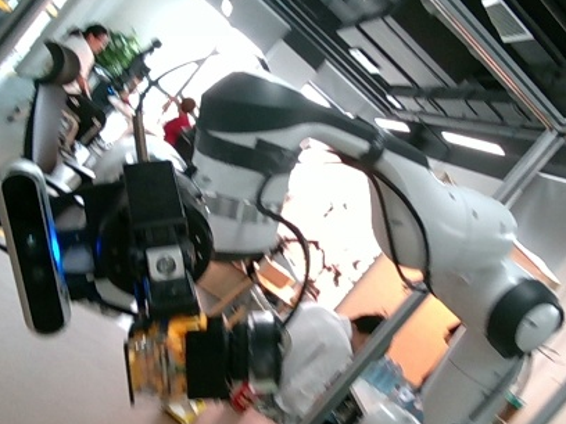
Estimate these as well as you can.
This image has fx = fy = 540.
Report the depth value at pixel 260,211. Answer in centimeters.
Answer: 49.0cm
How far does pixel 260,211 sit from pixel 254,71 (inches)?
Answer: 4.9in
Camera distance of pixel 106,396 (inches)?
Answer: 44.4in
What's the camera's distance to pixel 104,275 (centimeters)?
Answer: 35.6cm
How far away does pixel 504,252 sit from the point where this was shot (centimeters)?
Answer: 61.0cm
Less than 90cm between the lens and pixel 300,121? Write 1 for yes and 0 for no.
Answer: 1
